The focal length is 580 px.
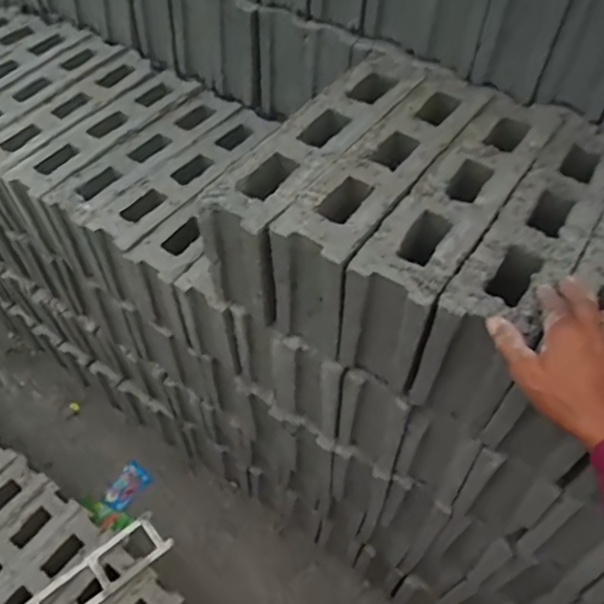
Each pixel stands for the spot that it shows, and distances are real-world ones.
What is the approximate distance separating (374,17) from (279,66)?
220 mm

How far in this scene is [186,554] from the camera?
134.1 cm

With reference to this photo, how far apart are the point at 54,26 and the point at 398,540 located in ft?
4.25

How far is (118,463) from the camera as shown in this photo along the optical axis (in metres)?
1.59

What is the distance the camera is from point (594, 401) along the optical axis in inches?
18.81

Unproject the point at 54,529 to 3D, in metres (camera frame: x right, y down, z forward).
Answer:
(-0.493, 0.454, 1.160)

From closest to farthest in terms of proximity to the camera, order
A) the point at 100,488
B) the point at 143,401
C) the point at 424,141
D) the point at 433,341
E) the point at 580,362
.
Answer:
the point at 580,362 → the point at 433,341 → the point at 424,141 → the point at 143,401 → the point at 100,488

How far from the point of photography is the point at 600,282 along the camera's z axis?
0.60m

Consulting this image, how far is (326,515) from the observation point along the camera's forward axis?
47.62 inches

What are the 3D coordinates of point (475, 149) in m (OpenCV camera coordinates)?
(0.217, -0.191, 0.729)

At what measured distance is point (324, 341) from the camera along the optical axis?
2.509 ft

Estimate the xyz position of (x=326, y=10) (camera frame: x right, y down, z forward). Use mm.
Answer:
(39, -464, 926)

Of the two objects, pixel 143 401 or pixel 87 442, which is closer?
pixel 143 401

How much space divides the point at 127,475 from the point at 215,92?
959mm

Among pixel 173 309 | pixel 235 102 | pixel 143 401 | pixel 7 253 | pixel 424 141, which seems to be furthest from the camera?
pixel 143 401

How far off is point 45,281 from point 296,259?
2.757ft

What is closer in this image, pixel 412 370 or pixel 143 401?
pixel 412 370

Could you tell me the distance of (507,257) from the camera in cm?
63.3

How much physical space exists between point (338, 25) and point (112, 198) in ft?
1.51

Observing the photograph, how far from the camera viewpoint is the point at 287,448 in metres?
1.02

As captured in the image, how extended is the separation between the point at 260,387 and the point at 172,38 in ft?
2.35

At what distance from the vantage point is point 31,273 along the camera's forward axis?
1.30 metres

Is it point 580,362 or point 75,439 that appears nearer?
point 580,362
